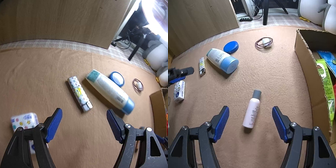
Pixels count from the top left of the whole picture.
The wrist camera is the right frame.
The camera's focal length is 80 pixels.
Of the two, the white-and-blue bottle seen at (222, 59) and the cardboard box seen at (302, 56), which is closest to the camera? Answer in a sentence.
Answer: Measured from the camera, the closer of the white-and-blue bottle seen at (222, 59) and the cardboard box seen at (302, 56) is the cardboard box.
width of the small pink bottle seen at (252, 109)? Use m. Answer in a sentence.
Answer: A gripper closing on the small pink bottle seen at (252, 109) needs an opening of about 0.020 m.
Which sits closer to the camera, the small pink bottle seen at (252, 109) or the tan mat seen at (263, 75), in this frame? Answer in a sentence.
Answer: For the small pink bottle seen at (252, 109) versus the tan mat seen at (263, 75), closer to the camera is the small pink bottle.
